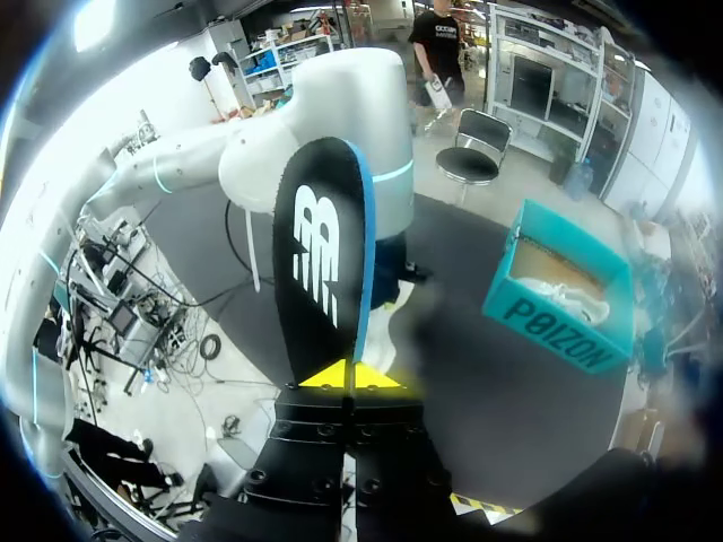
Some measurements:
Give me the depth of point 252,296. Give it in m.

0.633 metres

Quick one: point 539,317 nearer the lens than point 375,394?

no

How long would a straight line from point 539,317 to point 375,394 be (m)?

0.469 metres

What's the camera's distance to point 241,253 (m)?

0.731 metres

quick q: point 408,353 under 0.8 metres from the cam?

yes

Could you check if point 436,420 is closer to the camera than 0.3 metres?

no

At what distance from the camera does point 305,97 appear (m)?

0.149 metres

